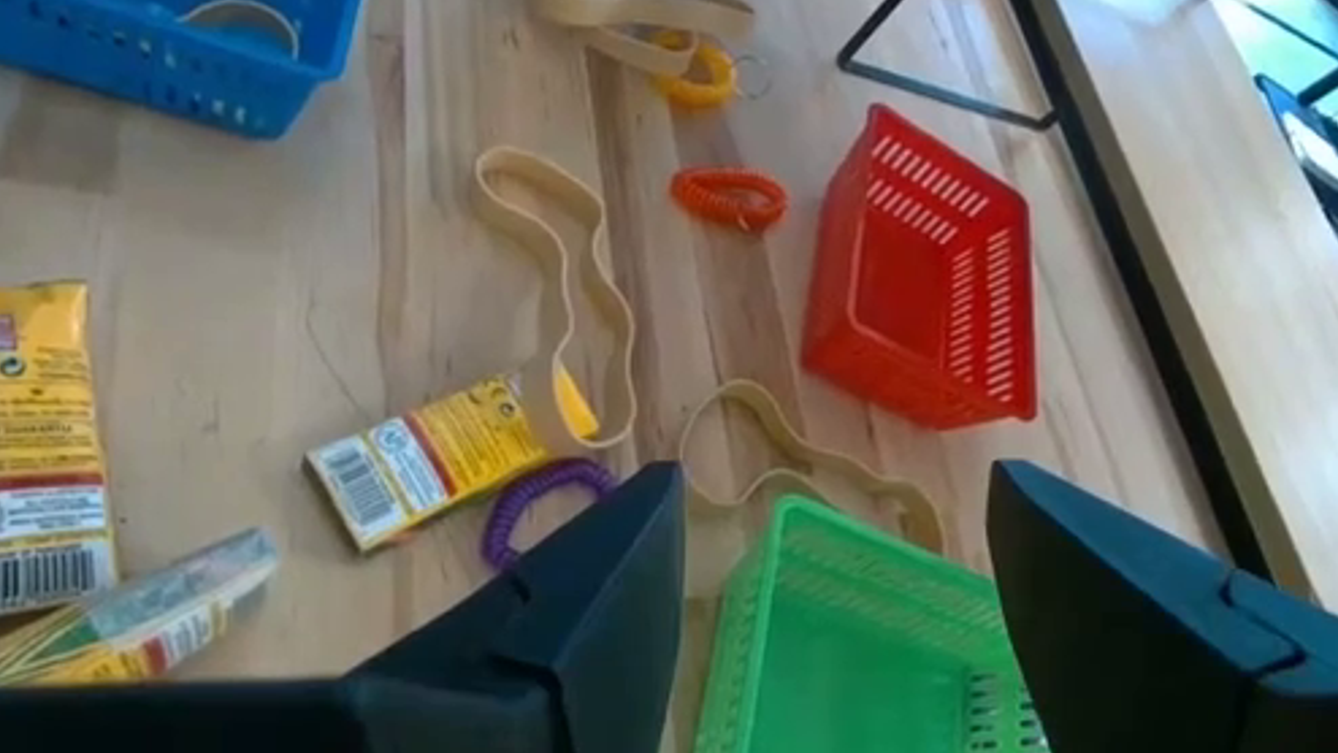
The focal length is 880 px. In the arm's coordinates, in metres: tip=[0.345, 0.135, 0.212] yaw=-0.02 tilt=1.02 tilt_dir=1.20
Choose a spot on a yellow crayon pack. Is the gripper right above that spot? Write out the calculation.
Yellow crayon pack: pixel (28, 562)
Where the gripper would land: (450, 732)
Error right in the image: about -0.118 m
Error up in the image: about 0.028 m
Image right, in the arm's axes = (cos(yaw), sin(yaw)) = (cos(-0.02), sin(-0.02)) = (1.000, -0.020)
Image up, in the arm's axes = (-sin(yaw), cos(yaw)) = (0.020, 1.000)
Move = error right * image right + error up * image up = -0.118 * (1.000, -0.020) + 0.028 * (0.020, 1.000) = (-0.117, 0.030) m
Goal = tip + move = (0.345, 0.135) + (-0.117, 0.030) = (0.228, 0.165) m
Distance to move = sqrt((-0.117)^2 + 0.030^2) = 0.121 m
Lined up (within 0.02 m)? 0.121 >= 0.02, so no
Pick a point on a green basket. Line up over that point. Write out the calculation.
Green basket: pixel (870, 729)
Where the gripper would land: (450, 732)
Error right in the image: about 0.167 m
Error up in the image: about 0.015 m
Image right, in the arm's axes = (cos(yaw), sin(yaw)) = (cos(-0.02), sin(-0.02)) = (1.000, -0.020)
Image up, in the arm's axes = (-sin(yaw), cos(yaw)) = (0.020, 1.000)
Move = error right * image right + error up * image up = 0.167 * (1.000, -0.020) + 0.015 * (0.020, 1.000) = (0.167, 0.012) m
Goal = tip + move = (0.345, 0.135) + (0.167, 0.012) = (0.512, 0.147) m
Distance to move = sqrt(0.167^2 + 0.012^2) = 0.167 m
Lined up to begin with (within 0.02 m)? 0.167 >= 0.02, so no
